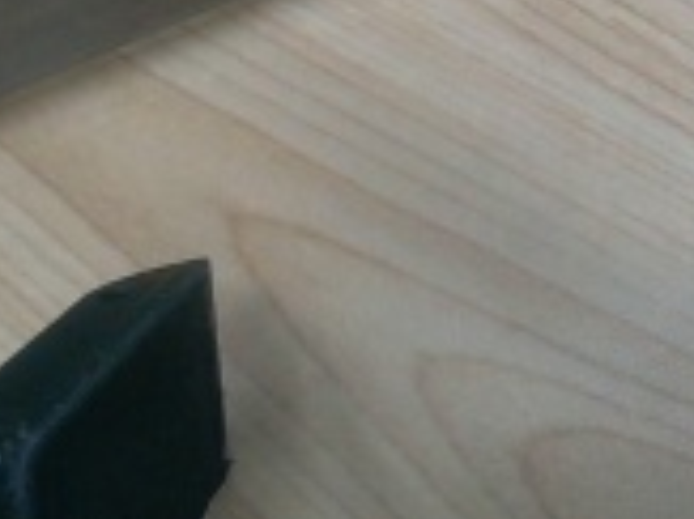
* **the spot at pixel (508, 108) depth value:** 12.1 cm
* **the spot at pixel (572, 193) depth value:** 11.3 cm
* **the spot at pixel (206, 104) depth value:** 12.8 cm
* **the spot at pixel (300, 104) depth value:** 12.6 cm
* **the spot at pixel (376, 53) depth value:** 12.9 cm
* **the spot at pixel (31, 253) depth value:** 12.0 cm
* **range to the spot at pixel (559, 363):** 10.3 cm
